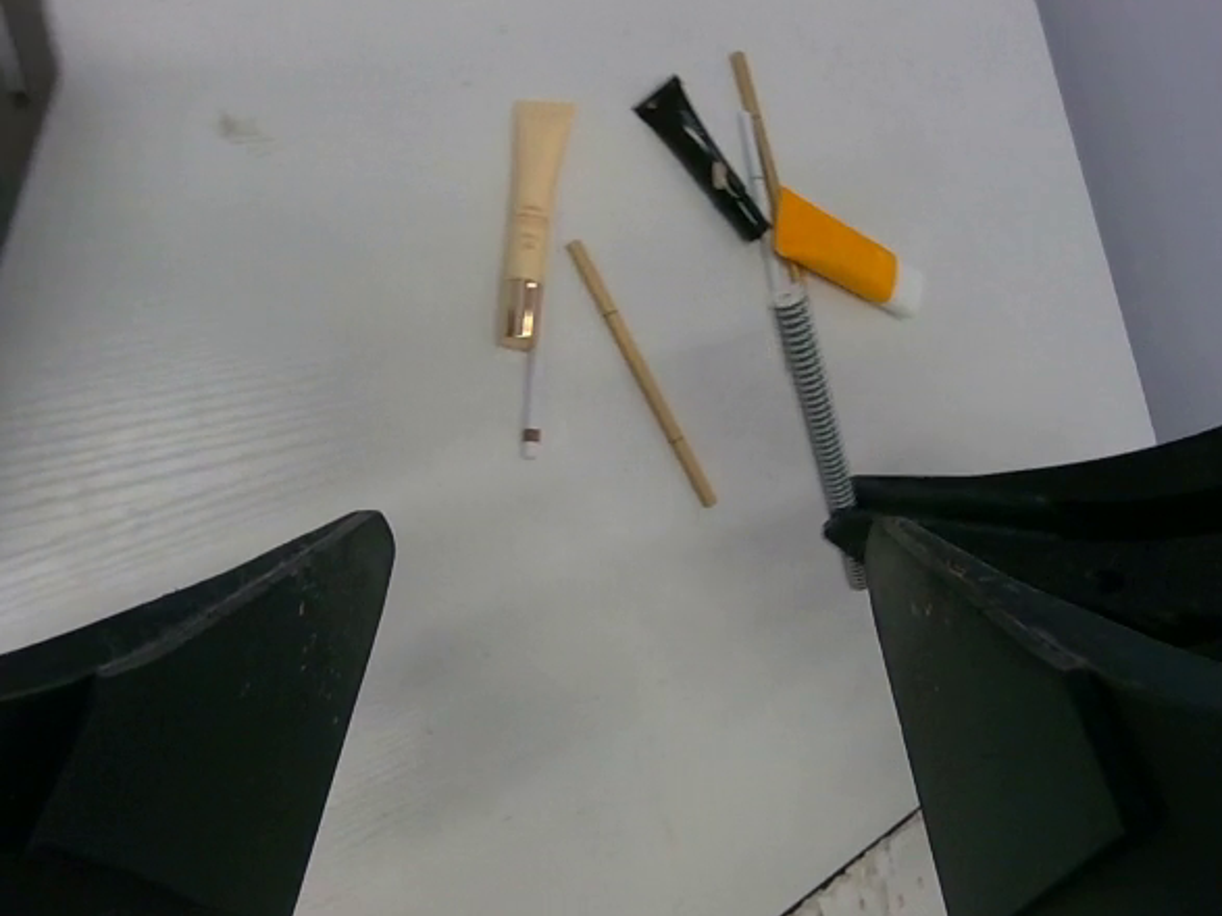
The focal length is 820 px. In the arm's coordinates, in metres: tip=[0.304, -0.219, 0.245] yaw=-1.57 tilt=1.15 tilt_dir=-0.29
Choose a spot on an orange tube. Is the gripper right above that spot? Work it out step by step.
Orange tube: at (812, 238)
Going straight down, the gripper lands at: (353, 561)
Gap right in the picture ≈ 0.235 m
Gap up in the picture ≈ 0.190 m
Picture right, in the arm's axes = (cos(yaw), sin(yaw)) = (cos(-1.57), sin(-1.57)) = (0.001, -1.000)
Picture up, in the arm's axes = (-sin(yaw), cos(yaw)) = (1.000, 0.001)
Move = gap right × picture right + gap up × picture up = 0.235 × (0.001, -1.000) + 0.190 × (1.000, 0.001) = (0.190, -0.235) m
New position = tip + move = (0.304, -0.219) + (0.190, -0.235) = (0.494, -0.454) m
Length of the move = √(0.190² + (-0.235)²) = 0.302 m
Lined up (within 0.02 m)? 0.302 ≥ 0.02, so no
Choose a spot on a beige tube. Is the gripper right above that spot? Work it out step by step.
Beige tube: at (544, 123)
Going straight down, the gripper lands at: (353, 561)
Gap right in the picture ≈ 0.070 m
Gap up in the picture ≈ 0.212 m
Picture right, in the arm's axes = (cos(yaw), sin(yaw)) = (cos(-1.57), sin(-1.57)) = (0.001, -1.000)
Picture up, in the arm's axes = (-sin(yaw), cos(yaw)) = (1.000, 0.001)
Move = gap right × picture right + gap up × picture up = 0.070 × (0.001, -1.000) + 0.212 × (1.000, 0.001) = (0.212, -0.070) m
New position = tip + move = (0.304, -0.219) + (0.212, -0.070) = (0.516, -0.289) m
Length of the move = √(0.212² + (-0.070)²) = 0.223 m
Lined up (within 0.02 m)? 0.223 ≥ 0.02, so no
